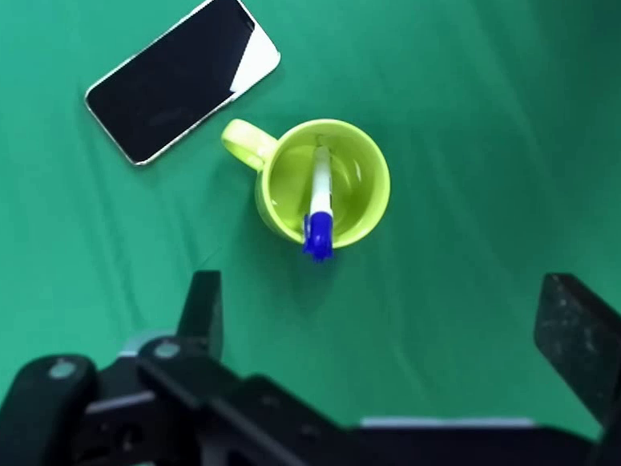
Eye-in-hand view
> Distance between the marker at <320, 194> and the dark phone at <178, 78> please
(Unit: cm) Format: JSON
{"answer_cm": 15.6}
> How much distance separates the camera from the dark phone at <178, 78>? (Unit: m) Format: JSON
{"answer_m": 0.458}
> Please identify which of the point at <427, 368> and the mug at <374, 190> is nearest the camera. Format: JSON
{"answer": "mug at <374, 190>"}
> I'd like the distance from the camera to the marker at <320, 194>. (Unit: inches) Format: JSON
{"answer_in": 16.0}
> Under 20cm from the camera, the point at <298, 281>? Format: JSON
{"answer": false}
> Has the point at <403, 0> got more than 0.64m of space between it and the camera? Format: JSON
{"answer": false}
